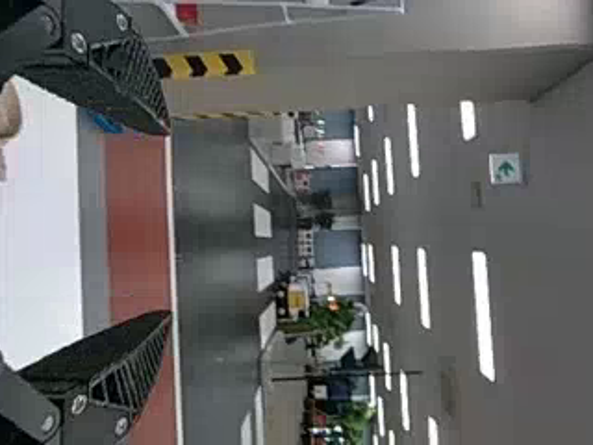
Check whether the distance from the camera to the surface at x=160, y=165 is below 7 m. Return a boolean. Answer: true
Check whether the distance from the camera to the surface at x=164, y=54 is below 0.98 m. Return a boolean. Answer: false
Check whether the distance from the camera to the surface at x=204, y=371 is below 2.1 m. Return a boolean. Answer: false
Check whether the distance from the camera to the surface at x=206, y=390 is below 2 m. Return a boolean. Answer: false
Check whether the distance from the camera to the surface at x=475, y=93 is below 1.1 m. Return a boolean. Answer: false
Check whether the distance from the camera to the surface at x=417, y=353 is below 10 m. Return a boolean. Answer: true
